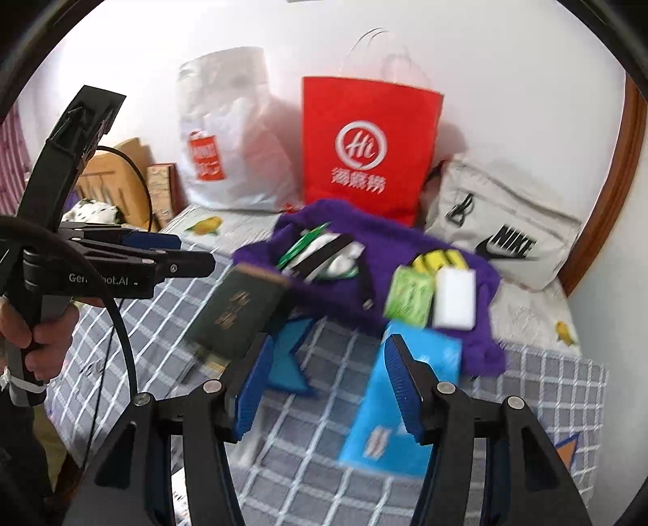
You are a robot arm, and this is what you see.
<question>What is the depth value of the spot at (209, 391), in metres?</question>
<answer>0.071 metres</answer>
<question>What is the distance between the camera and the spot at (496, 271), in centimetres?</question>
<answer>35.9 centimetres</answer>
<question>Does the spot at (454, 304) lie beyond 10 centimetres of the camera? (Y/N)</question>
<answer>Y</answer>
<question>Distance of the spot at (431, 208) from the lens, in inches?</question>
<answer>16.6 inches</answer>
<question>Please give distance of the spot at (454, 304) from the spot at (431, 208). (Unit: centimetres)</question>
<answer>20.9 centimetres</answer>
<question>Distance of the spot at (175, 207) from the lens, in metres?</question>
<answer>0.753 metres</answer>
